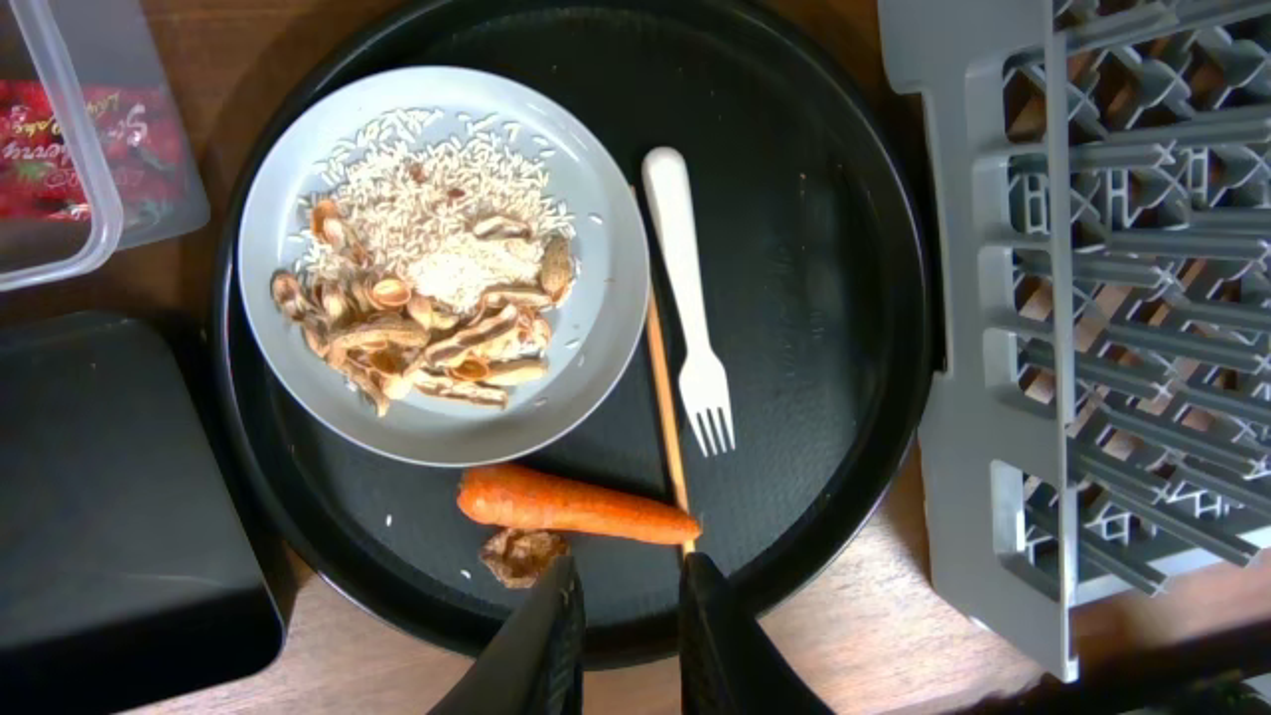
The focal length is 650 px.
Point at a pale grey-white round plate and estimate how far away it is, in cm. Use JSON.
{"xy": [439, 433], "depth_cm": 32.8}
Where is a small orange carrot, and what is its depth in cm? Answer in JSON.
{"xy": [519, 497], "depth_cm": 32.0}
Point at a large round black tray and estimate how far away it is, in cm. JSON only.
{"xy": [690, 76], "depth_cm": 31.5}
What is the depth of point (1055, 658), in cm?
31.7
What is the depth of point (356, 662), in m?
0.362
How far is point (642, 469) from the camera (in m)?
0.360
